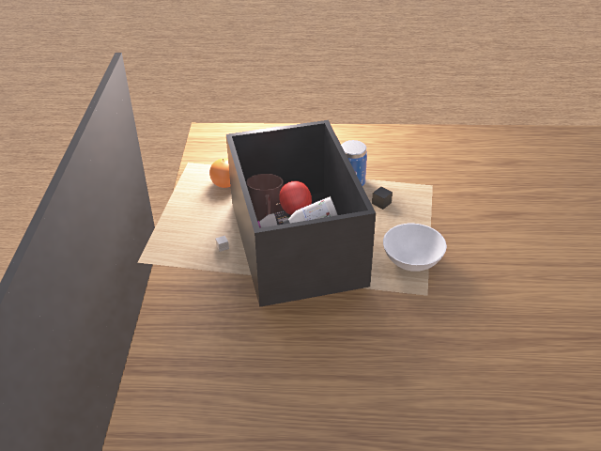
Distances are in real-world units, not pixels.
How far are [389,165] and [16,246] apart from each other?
5.769ft

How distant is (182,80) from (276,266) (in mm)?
2756

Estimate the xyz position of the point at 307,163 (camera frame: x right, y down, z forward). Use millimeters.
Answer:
(18, -161, 1812)

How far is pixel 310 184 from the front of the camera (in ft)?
6.099

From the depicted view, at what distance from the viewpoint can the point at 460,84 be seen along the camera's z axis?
12.999 feet

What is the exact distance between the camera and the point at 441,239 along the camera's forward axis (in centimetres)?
166.7

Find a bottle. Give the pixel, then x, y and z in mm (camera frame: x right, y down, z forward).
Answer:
[314,211], at (29, -29, 1517)

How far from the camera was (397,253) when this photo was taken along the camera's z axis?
1.696 meters

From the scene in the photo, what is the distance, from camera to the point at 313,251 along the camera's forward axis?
4.931 ft

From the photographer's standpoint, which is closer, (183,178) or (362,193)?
(362,193)

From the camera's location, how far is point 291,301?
5.203 ft

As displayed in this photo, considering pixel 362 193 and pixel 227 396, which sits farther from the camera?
pixel 362 193

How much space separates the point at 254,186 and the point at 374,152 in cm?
42.2

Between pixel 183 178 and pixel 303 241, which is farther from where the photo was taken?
pixel 183 178

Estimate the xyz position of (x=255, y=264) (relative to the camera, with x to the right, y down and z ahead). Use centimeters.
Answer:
(-9.6, 8.4, 150.5)

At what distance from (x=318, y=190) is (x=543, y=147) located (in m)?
0.691

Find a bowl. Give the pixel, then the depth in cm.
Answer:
(414, 246), 171.1 cm

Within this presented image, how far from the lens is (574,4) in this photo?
4782mm

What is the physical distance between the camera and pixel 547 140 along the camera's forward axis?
2.072 meters
